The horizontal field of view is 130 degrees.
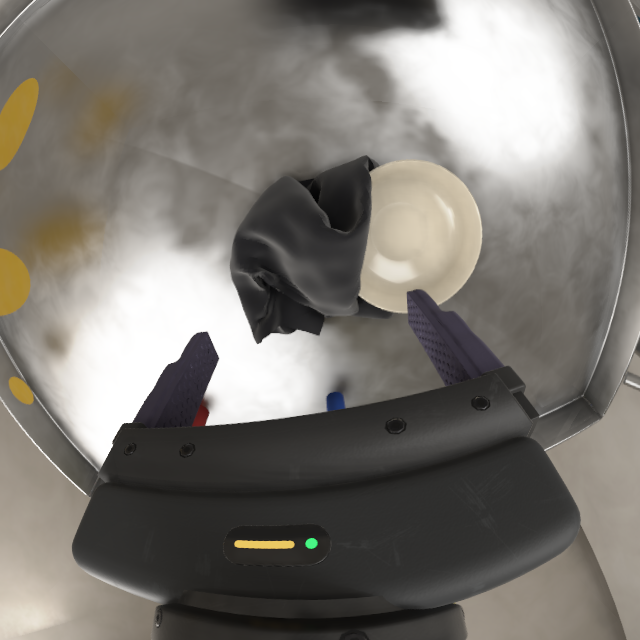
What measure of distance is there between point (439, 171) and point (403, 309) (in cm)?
14.1

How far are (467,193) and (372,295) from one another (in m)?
0.140

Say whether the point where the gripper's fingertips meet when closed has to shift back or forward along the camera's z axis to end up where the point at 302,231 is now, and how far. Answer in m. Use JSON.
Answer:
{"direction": "forward", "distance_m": 0.061}

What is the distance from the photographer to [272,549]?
36 mm

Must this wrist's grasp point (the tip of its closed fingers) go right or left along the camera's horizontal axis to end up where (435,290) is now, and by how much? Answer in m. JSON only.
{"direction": "right", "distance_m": 0.131}

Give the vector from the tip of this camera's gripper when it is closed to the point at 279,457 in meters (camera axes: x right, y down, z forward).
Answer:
(-0.002, 0.026, -0.097)

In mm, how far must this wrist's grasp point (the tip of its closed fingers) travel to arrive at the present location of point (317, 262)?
89

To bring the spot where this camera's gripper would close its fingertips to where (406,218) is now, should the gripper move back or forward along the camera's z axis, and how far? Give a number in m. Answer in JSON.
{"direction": "forward", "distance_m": 0.122}

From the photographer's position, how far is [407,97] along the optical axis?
218 mm

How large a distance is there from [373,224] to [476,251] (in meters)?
0.111

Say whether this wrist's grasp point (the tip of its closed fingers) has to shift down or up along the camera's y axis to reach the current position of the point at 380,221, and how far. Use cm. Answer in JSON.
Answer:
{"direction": "up", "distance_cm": 10.6}

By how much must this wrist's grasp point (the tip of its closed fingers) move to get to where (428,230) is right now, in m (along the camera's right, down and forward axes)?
(0.125, -0.101, 0.128)

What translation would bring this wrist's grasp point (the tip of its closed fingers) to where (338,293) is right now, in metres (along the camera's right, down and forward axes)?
(0.024, -0.028, 0.099)

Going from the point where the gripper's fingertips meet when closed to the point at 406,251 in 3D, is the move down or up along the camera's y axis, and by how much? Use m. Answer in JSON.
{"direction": "up", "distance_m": 0.078}

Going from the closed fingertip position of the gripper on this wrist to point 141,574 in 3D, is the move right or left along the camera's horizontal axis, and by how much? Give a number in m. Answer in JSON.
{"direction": "left", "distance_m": 0.027}

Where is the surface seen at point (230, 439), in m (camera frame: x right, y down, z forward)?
(-0.022, 0.029, 0.062)

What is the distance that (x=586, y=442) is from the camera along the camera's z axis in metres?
1.097

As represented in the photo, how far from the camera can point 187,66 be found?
188 mm

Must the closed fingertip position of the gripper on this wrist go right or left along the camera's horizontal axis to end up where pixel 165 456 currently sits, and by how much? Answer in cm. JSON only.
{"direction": "left", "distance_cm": 3.2}

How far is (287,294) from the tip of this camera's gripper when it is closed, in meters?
0.137
